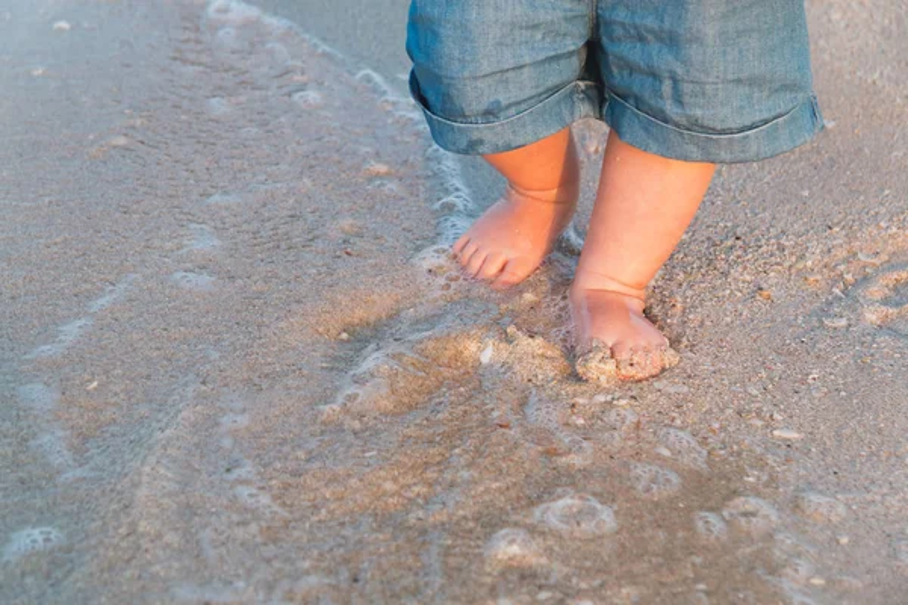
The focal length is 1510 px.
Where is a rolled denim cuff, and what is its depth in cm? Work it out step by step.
Position in the image: (710, 142)
Edge pixels: (606, 121), (822, 129)
Size in pixels = √((822 − 606)² + (129 − 121)²) = 216 px
Real size ≈ 13.0 cm
Depth = focal length × real size ÷ size in pixels = 1510 × 13.0 ÷ 216 = 90.9 cm
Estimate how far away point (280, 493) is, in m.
0.793
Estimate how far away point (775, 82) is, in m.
0.885
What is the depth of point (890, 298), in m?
0.966
